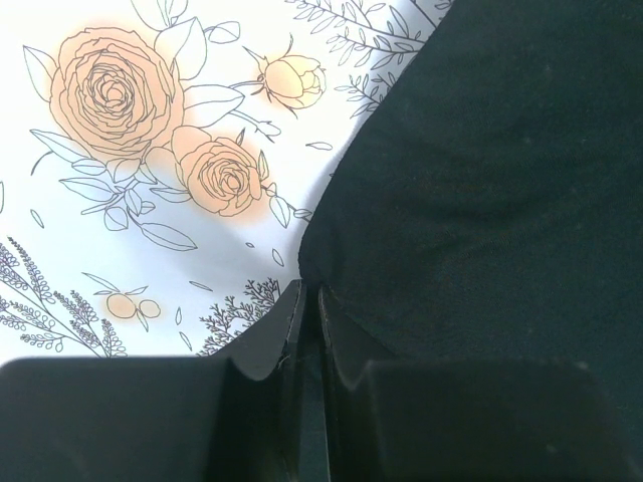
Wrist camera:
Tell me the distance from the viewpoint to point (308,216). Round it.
0.14 metres

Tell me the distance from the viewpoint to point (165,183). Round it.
0.13 metres

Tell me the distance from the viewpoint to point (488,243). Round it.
0.15 metres

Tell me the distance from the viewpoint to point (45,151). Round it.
0.13 metres

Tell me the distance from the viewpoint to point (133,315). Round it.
0.15 metres

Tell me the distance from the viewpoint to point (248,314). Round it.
0.15 metres

